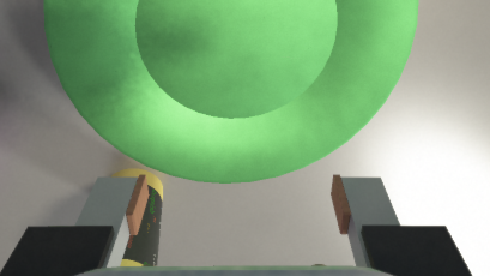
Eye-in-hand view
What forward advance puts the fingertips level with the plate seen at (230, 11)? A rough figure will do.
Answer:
15cm
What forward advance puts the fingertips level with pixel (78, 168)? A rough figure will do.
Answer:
14cm
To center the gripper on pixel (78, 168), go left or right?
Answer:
left
